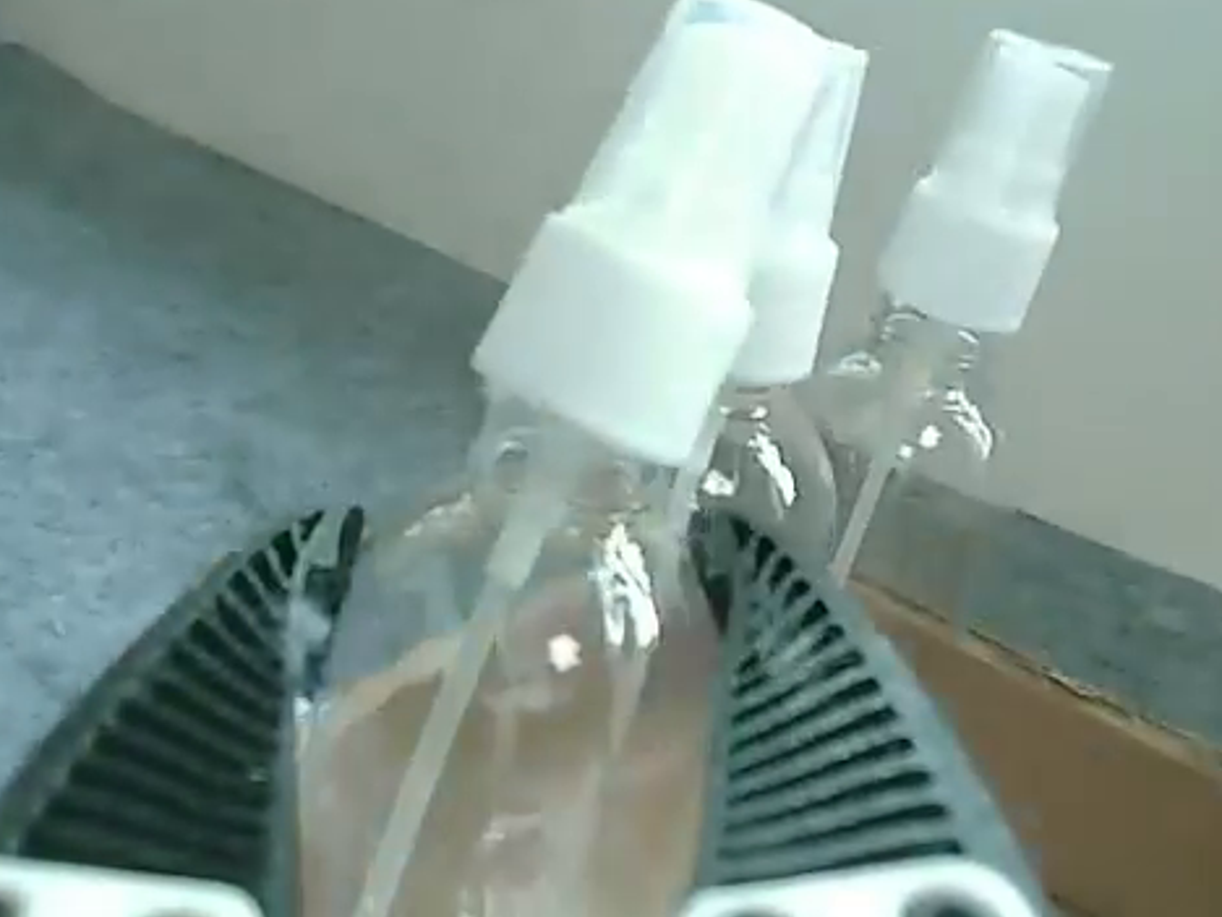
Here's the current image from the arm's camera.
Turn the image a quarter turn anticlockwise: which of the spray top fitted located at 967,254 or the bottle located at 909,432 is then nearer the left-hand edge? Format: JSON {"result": "the spray top fitted"}
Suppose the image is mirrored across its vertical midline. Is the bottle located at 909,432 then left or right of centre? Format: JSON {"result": "left"}
